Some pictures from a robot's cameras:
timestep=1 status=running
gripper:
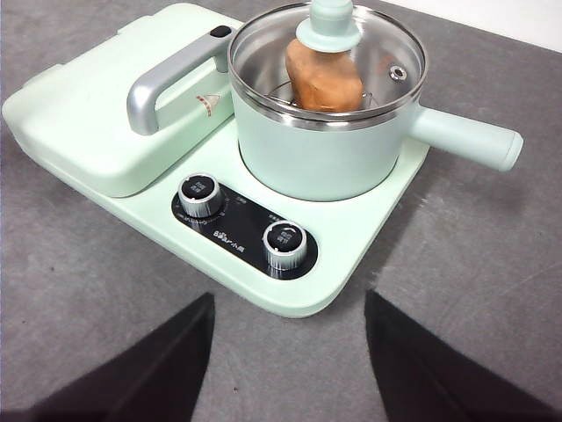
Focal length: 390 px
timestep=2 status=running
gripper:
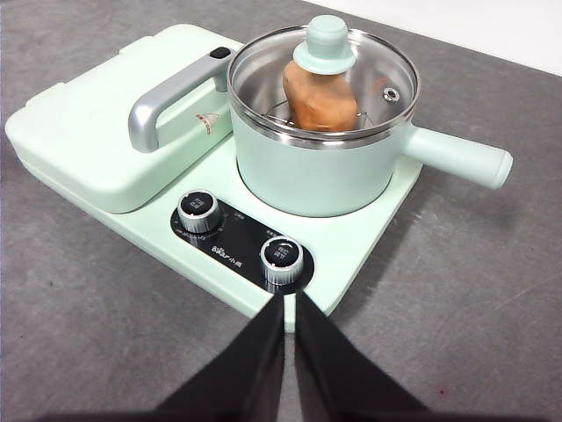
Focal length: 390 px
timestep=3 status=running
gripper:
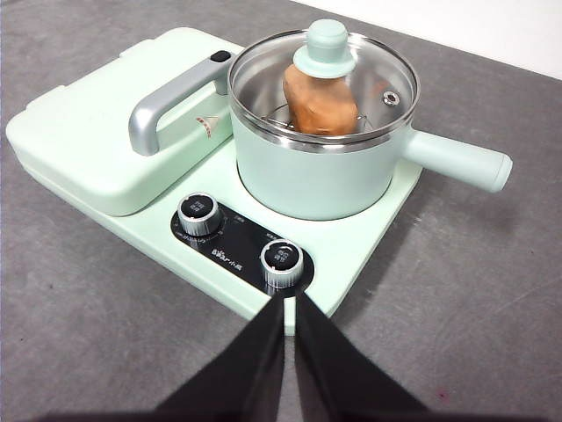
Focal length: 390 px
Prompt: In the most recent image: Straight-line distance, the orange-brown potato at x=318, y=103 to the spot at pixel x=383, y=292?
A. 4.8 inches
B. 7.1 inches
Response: B. 7.1 inches

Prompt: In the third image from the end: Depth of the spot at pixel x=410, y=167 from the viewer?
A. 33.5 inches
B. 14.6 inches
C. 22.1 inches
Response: B. 14.6 inches

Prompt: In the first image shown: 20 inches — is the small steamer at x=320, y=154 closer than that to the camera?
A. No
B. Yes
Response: B. Yes

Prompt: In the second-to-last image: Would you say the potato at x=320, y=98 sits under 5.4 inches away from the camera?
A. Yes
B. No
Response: B. No

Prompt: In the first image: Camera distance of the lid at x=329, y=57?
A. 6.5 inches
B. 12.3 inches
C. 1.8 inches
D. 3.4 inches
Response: B. 12.3 inches

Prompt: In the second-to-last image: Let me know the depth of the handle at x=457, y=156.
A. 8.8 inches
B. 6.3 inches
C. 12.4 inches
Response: C. 12.4 inches

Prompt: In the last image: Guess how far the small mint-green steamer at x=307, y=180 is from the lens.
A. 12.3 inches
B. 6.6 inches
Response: A. 12.3 inches

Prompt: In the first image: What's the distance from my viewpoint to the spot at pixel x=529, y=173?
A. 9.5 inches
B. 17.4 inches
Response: B. 17.4 inches

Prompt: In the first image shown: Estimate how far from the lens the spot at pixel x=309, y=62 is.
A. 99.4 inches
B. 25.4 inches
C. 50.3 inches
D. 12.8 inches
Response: D. 12.8 inches

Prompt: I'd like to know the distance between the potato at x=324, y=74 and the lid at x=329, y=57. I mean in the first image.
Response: 0.5 inches

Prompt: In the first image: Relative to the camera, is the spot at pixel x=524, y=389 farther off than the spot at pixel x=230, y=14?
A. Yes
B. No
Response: B. No

